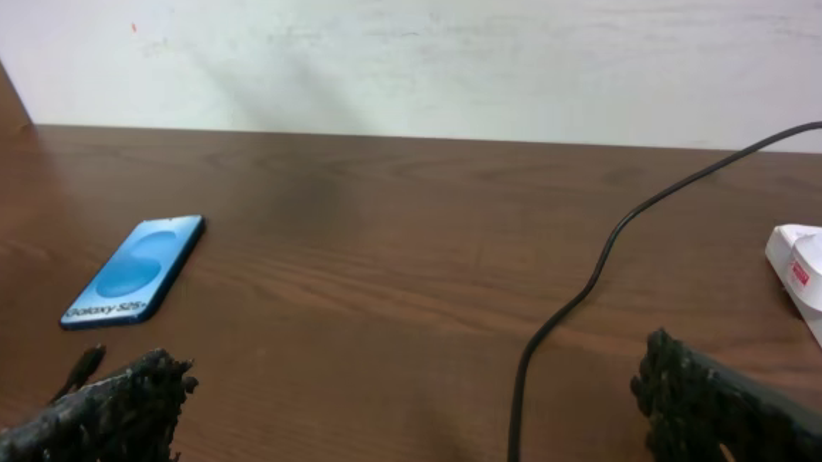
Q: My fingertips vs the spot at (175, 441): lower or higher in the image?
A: The fingertips are higher in the image.
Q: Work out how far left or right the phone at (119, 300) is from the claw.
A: About 233 mm left, I think.
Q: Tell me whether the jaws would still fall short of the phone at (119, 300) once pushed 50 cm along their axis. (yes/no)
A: no
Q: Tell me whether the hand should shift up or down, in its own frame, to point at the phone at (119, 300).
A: Shift down.
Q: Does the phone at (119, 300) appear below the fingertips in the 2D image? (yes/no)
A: No.
